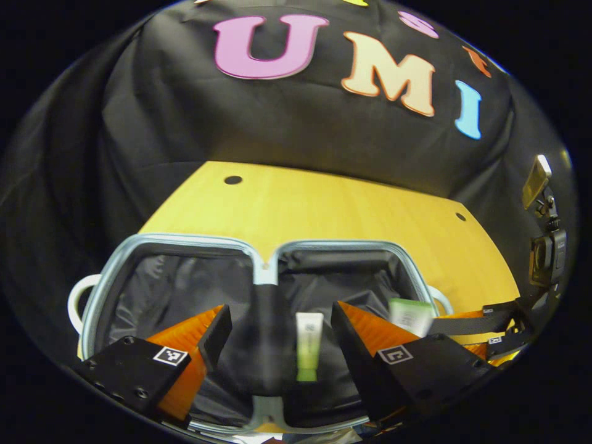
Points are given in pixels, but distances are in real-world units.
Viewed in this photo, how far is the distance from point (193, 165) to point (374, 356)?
2.453ft

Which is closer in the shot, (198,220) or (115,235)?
(198,220)

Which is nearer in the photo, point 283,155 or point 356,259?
point 356,259

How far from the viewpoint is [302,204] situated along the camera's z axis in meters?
0.49

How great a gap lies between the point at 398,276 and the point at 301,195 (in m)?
0.34

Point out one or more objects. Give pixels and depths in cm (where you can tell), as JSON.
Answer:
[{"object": "white-and-green tube", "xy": [308, 346]}, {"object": "open suitcase", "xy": [264, 271], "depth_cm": 23.0}]

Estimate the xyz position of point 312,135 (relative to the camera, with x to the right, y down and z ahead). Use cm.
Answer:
(5.3, -29.8, 54.5)

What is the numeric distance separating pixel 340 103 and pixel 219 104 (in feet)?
1.17

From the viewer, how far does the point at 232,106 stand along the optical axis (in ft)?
1.55

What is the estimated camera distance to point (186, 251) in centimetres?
25.9

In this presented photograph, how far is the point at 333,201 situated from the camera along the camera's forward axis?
527 millimetres

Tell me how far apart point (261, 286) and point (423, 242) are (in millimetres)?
451

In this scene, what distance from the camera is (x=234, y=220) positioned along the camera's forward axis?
41.1cm

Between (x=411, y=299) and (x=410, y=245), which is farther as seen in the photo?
(x=410, y=245)

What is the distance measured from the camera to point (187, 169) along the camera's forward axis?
24.46 inches

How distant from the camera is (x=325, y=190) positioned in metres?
0.57

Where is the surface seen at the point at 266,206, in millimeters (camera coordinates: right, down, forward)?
(-69, -41, 465)

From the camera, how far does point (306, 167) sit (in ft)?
2.09
